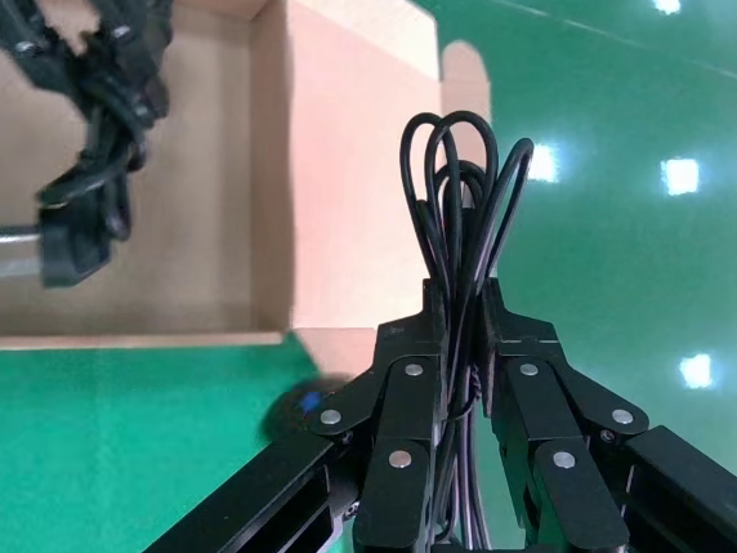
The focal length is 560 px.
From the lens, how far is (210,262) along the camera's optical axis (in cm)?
36.5

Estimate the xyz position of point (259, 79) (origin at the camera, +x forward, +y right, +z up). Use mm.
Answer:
(378, -69, 128)

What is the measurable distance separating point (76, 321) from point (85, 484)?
0.293 ft

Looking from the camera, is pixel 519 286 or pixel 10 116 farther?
pixel 519 286

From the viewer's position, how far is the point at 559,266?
48.6 centimetres

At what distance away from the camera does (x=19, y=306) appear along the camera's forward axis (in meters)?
0.32

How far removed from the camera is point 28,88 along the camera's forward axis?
1.089 feet

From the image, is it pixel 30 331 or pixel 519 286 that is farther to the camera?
pixel 519 286

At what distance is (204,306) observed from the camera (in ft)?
1.18

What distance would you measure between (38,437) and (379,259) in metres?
0.22

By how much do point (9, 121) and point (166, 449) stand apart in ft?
0.66

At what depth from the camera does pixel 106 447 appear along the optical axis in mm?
327

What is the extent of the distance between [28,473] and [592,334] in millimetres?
427

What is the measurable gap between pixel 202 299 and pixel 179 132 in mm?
105

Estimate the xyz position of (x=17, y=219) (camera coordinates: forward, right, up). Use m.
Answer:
(0.323, -0.187, 0.030)

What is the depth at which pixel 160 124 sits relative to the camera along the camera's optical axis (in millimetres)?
360

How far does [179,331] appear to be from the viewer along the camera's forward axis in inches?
13.88

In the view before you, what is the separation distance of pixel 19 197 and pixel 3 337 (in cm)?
7.5

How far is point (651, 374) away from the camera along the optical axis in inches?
20.68

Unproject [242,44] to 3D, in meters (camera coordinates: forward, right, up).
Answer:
(0.388, -0.082, 0.154)
